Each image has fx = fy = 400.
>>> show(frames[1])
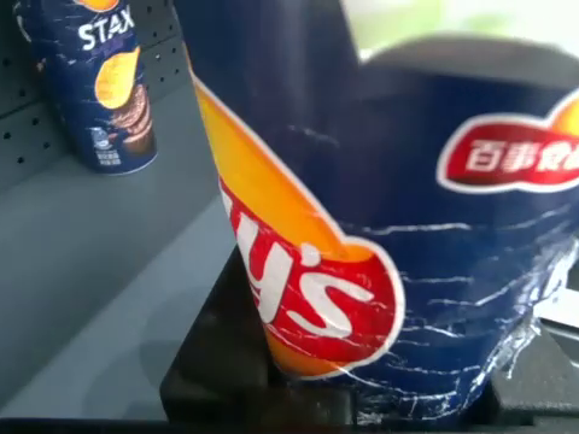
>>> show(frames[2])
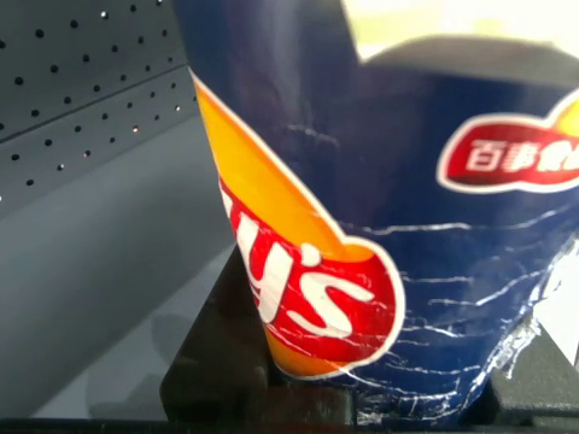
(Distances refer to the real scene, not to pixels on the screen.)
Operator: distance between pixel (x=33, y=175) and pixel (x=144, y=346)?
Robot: 169 millimetres
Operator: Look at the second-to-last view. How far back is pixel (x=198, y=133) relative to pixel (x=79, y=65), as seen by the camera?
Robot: 131 millimetres
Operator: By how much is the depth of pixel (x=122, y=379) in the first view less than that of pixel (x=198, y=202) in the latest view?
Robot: 104 millimetres
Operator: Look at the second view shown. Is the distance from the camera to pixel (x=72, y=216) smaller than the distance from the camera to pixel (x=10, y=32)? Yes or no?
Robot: No
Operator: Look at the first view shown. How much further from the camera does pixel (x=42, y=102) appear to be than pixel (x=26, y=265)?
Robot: 59 millimetres
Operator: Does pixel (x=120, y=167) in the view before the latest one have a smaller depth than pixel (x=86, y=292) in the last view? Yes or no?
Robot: No
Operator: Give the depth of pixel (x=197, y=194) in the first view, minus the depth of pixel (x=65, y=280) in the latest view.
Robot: 85 millimetres
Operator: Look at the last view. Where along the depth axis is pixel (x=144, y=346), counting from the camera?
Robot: 244 millimetres
